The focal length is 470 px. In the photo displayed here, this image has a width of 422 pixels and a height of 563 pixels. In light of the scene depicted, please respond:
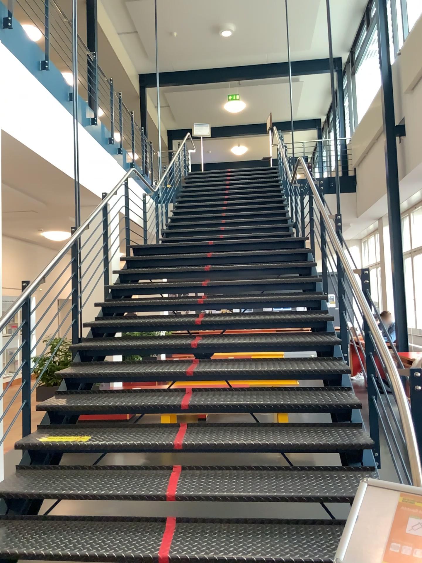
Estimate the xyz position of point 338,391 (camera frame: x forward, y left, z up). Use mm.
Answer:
(3154, -865, -782)

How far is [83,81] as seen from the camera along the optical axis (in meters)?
4.62

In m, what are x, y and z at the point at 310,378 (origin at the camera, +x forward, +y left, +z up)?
(3.38, -0.72, -0.74)

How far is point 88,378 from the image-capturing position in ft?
11.5

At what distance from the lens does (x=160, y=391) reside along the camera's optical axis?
11.0ft

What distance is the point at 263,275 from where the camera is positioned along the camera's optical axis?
192 inches

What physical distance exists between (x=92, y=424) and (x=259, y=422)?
3.59 feet

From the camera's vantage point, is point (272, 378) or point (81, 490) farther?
point (272, 378)

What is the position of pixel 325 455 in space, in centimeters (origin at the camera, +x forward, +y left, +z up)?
(270, -66, -104)

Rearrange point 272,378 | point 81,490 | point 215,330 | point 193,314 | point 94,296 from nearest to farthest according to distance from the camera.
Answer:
point 81,490, point 272,378, point 215,330, point 193,314, point 94,296

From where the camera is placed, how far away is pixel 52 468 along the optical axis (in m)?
2.82

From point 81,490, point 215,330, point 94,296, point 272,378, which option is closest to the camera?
point 81,490

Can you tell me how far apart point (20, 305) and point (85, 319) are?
1.22 metres

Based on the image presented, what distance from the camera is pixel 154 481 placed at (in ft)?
8.49

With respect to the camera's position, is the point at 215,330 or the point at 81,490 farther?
the point at 215,330

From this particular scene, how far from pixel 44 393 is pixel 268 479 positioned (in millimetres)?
1712

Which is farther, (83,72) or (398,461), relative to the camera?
(83,72)

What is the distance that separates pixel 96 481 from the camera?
8.59ft

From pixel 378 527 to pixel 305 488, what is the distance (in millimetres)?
1157

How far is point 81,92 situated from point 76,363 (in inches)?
106

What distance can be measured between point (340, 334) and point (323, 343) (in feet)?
0.57

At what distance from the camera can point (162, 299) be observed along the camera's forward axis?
4.64 metres

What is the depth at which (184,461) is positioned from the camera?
8.91ft
